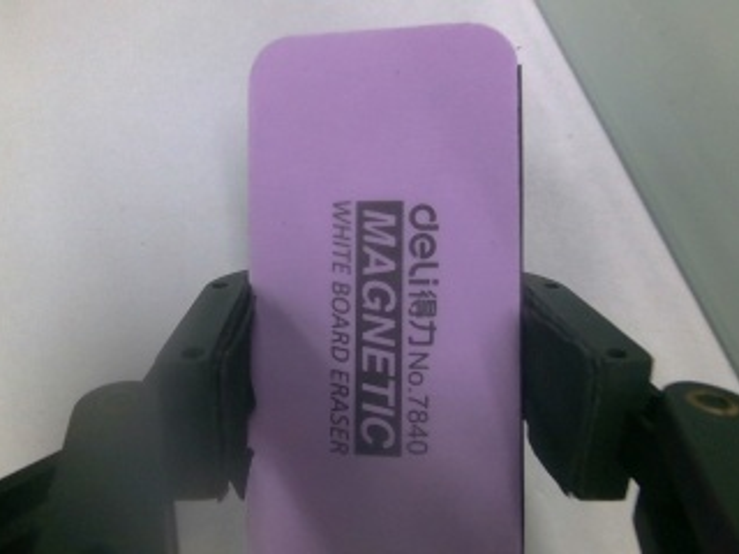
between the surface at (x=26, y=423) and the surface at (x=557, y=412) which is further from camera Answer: The surface at (x=26, y=423).
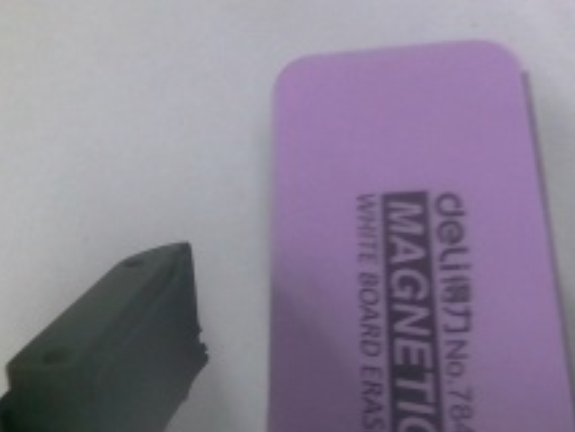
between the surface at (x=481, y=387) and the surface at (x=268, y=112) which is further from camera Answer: The surface at (x=268, y=112).
